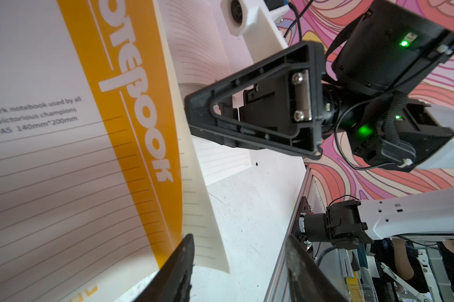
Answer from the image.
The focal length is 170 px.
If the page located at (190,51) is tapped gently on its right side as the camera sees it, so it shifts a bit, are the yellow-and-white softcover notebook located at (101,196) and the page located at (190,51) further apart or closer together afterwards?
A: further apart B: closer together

B

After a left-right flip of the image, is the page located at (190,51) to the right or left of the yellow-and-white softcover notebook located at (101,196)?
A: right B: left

B

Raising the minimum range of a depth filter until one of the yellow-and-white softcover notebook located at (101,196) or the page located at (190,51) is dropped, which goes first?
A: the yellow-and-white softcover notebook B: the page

A

